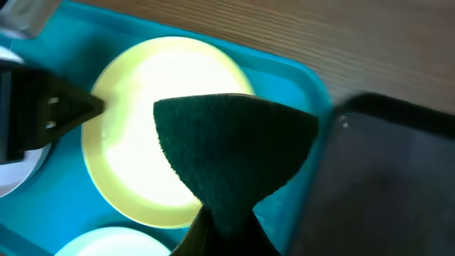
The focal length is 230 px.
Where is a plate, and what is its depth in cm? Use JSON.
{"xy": [173, 67], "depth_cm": 23.5}
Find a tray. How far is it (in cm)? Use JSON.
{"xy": [59, 209], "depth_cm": 26.8}
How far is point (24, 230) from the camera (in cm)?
27.7
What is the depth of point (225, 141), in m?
0.066
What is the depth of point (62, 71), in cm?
28.0
